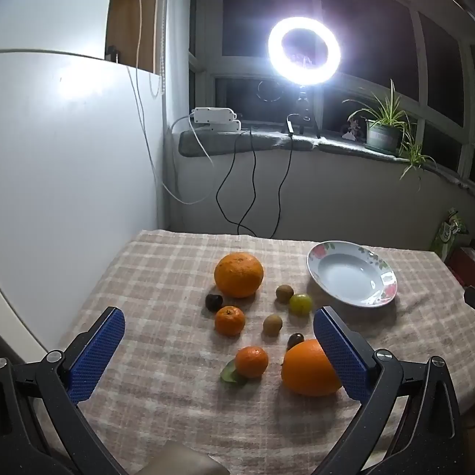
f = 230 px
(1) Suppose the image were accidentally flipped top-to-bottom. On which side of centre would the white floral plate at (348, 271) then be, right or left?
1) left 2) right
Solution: 2) right
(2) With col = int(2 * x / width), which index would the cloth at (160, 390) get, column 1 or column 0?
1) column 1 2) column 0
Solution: 2) column 0
